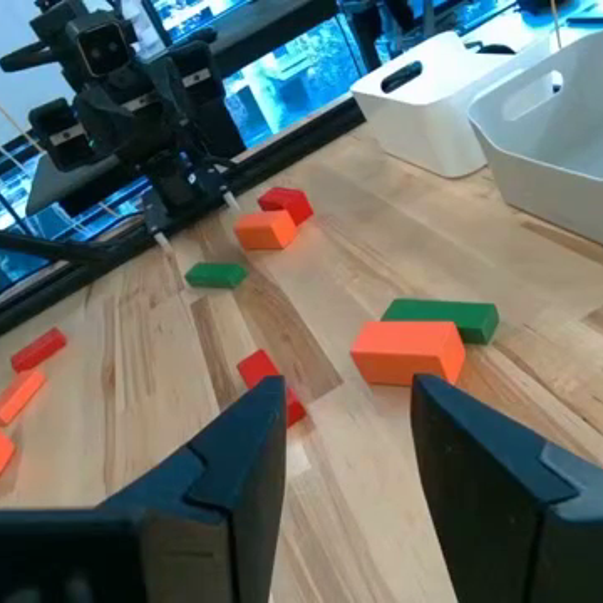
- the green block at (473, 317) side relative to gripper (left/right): right
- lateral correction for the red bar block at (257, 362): left
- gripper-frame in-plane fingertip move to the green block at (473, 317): right by 97mm / down by 72mm
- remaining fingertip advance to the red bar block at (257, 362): 266mm
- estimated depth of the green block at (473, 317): 340mm
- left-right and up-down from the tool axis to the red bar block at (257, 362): left by 43mm / down by 126mm
